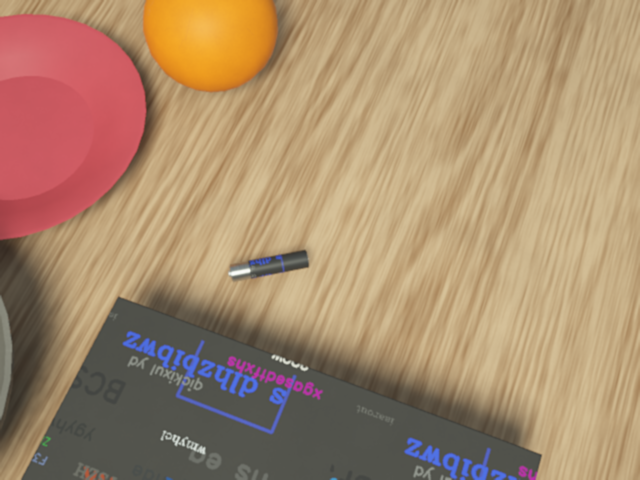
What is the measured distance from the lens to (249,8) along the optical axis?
0.469 meters

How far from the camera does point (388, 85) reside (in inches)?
20.67

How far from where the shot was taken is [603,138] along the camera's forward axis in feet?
1.666

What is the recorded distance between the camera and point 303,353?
0.446m

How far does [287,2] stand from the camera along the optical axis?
0.555 meters

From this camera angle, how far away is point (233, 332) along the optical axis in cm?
45.2

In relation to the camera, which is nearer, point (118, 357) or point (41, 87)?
point (118, 357)

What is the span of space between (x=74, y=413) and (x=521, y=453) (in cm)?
20.8

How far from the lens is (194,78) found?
48.3cm

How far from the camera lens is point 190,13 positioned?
46.1 cm

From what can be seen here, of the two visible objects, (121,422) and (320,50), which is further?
(320,50)

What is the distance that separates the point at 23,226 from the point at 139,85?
0.360 feet

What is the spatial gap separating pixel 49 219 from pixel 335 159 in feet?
0.557

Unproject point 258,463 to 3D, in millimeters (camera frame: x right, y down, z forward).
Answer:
(-28, 102, 375)

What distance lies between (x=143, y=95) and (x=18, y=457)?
21.7cm

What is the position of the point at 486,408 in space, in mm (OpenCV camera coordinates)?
(88, 89, 433)

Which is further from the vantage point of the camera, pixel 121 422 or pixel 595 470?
pixel 595 470

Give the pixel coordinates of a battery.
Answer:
(268, 265)
